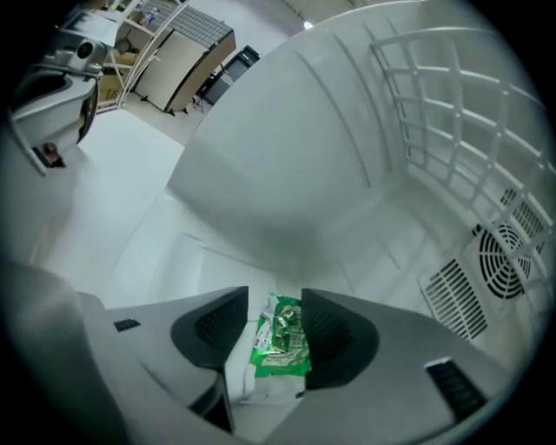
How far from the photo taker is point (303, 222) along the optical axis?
182 mm

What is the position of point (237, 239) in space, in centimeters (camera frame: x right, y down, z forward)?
(-4.9, 2.3, 16.1)

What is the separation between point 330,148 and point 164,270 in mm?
190

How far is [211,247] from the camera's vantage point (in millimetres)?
129

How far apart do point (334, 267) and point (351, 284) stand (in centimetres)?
3.3

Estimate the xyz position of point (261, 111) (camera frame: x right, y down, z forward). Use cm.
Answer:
(-1.3, -9.5, 9.5)

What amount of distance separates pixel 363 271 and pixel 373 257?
21 mm

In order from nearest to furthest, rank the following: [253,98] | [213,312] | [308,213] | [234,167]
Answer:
[213,312]
[253,98]
[234,167]
[308,213]

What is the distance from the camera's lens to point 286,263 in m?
0.198

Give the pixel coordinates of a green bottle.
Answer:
(281,345)

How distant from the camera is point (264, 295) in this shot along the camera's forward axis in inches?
5.38

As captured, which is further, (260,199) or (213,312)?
(260,199)

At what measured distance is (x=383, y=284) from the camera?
0.121 meters

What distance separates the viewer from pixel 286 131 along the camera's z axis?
4.24 inches

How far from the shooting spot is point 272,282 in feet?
0.512

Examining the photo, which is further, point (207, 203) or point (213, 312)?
point (207, 203)

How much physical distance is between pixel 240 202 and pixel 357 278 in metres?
0.173

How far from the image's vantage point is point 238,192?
142mm
